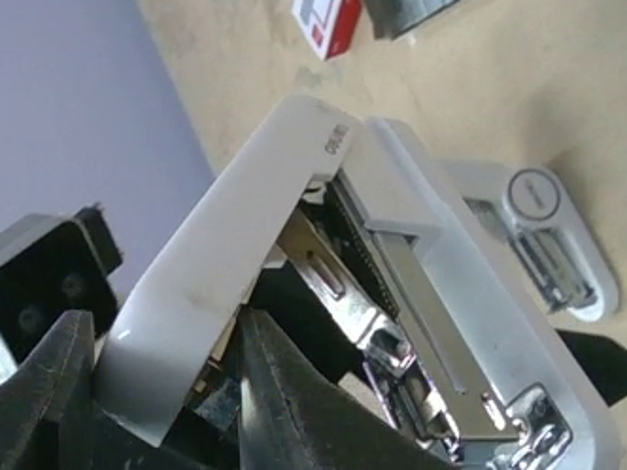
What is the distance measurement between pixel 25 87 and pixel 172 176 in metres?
0.183

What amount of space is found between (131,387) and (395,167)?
85 mm

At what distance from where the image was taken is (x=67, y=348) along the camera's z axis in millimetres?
118

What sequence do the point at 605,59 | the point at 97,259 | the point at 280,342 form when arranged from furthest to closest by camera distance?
1. the point at 605,59
2. the point at 97,259
3. the point at 280,342

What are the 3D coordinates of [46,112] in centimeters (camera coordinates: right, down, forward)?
(-28.2, -13.0, 83.5)

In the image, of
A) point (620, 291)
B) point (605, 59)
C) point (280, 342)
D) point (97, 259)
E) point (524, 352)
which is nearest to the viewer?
point (280, 342)

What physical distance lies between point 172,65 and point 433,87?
1.371ft

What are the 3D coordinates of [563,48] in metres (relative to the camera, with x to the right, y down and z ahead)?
(0.086, -0.066, 0.308)

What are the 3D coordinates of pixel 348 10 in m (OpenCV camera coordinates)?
(0.015, -0.109, 0.409)

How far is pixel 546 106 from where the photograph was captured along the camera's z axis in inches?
12.90

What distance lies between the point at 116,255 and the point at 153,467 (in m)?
0.087

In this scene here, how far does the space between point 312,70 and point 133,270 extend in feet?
1.323

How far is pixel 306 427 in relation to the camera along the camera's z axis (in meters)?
0.092

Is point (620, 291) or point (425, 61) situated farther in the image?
point (425, 61)

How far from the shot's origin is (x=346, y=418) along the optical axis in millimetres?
97

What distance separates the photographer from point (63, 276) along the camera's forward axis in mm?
254

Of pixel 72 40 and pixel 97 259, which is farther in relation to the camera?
pixel 72 40

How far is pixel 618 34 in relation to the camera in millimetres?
283

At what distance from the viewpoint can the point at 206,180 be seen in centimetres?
86.8

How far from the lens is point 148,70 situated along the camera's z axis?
2.870 ft

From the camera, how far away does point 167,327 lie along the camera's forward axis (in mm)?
130

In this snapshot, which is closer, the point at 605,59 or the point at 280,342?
the point at 280,342
